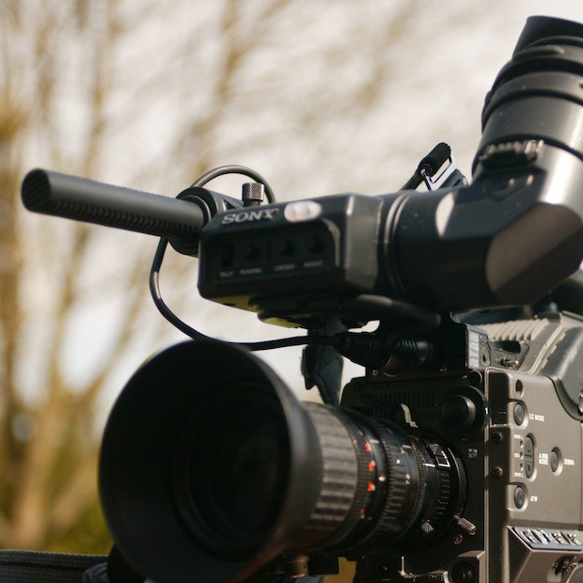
How long is the lens zoom ring at column 335, row 479 in reality? No need to be exact. Don't use digits.
Seven centimetres
Looking at the camera lens at column 257, row 472, how wide is it? No need to be exact. Don't use digits.
Eleven centimetres
Compute the depth of the video camera at column 440, row 398 in camera coordinates. No need to be exact. Don't use digits.
Ninety-nine centimetres
I'd like the distance from the camera to the lens zoom ring at column 335, row 479. No need to be exact. Don't use digits.
Eighty-six centimetres
